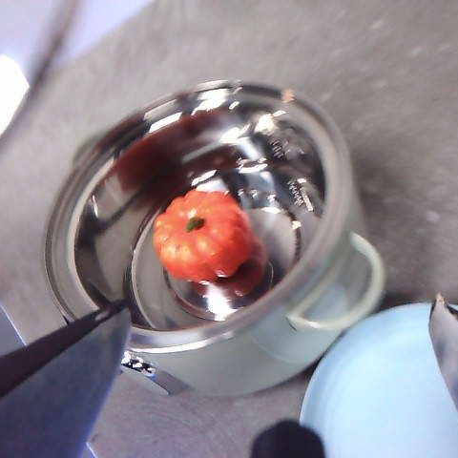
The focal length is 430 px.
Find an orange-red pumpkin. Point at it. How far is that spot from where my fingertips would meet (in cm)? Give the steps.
Where the fingertips would meet: at (281, 310), depth ≈ 13.4 cm
Orange-red pumpkin: at (202, 234), depth ≈ 32.9 cm
Forward = object depth - fingertip depth = 32.9 - 13.4 = 19.5 cm
Right of the fingertips ≈ -6.0 cm
Down from the fingertips ≈ -2.1 cm
Distance = sqrt(forward^2 + right^2 + down^2) = sqrt(19.5^2 + (-6.0)^2 + (-2.1)^2) = 20.5 cm
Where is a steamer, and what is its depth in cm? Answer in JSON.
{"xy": [255, 358], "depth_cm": 28.6}
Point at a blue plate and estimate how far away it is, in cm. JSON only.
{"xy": [388, 391], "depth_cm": 33.8}
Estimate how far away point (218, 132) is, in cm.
40.0
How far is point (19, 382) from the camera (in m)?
0.075
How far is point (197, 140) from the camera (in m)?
0.403
